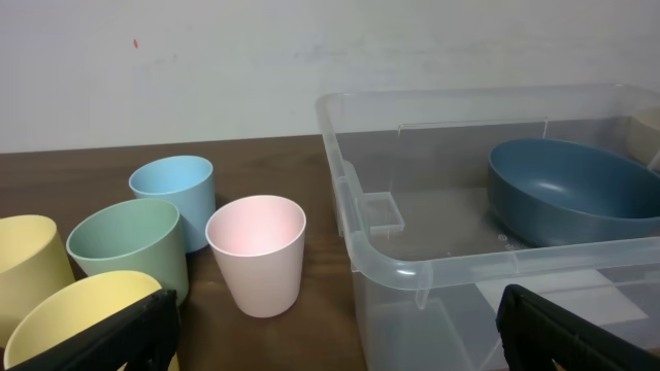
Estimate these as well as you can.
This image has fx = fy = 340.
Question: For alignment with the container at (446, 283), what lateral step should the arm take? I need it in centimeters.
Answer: 5.1 to the right

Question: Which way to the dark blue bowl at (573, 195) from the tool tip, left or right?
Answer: right

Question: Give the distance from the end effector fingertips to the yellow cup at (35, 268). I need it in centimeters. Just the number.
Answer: 25.3

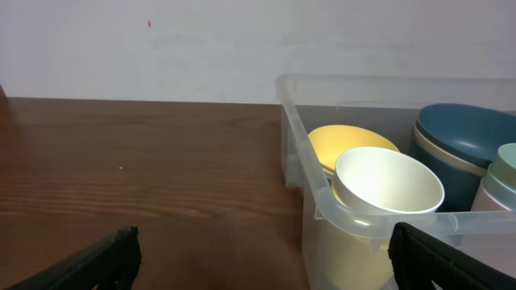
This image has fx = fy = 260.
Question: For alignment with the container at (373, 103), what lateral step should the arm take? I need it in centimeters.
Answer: 17.4 to the right

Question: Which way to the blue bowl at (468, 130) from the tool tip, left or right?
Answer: right

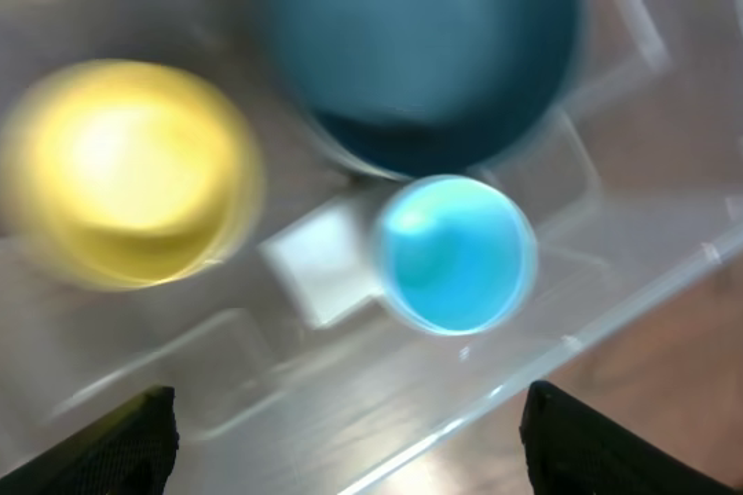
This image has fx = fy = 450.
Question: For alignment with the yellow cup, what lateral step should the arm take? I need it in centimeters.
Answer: 13.2 to the left

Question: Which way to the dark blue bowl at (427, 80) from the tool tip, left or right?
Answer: right

